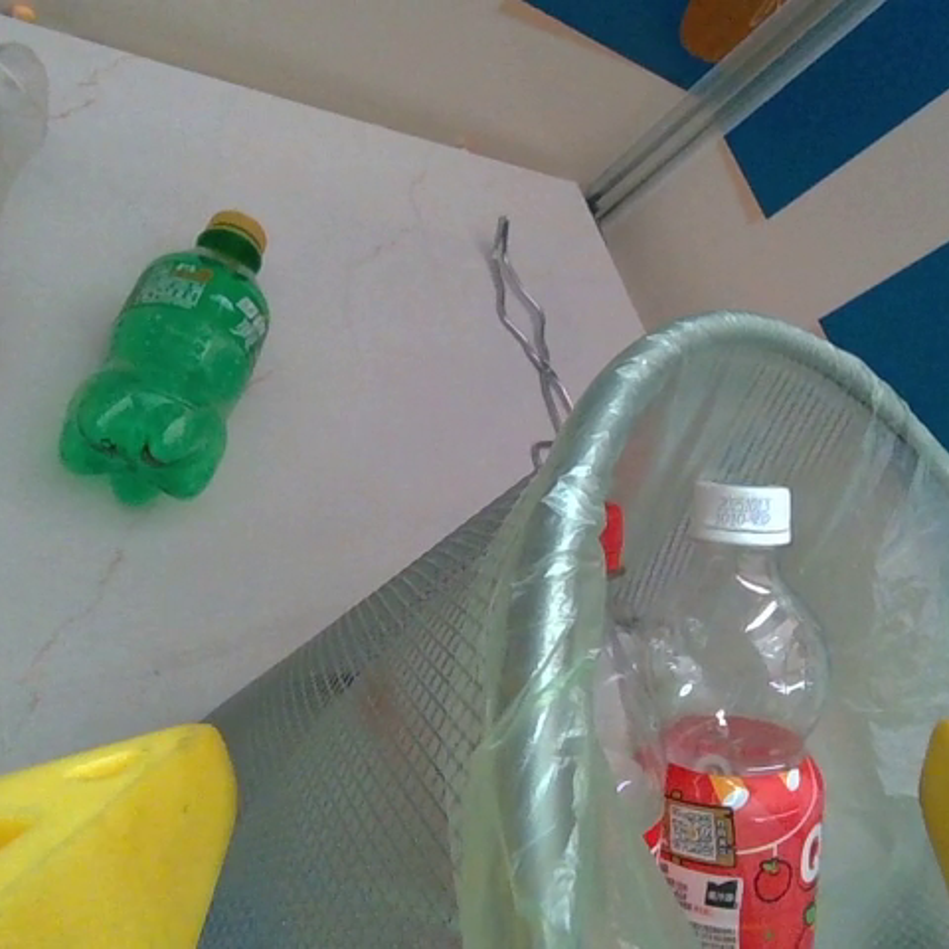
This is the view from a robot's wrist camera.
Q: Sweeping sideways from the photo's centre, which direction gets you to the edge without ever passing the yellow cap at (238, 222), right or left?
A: right
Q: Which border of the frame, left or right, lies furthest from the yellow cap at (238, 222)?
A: right
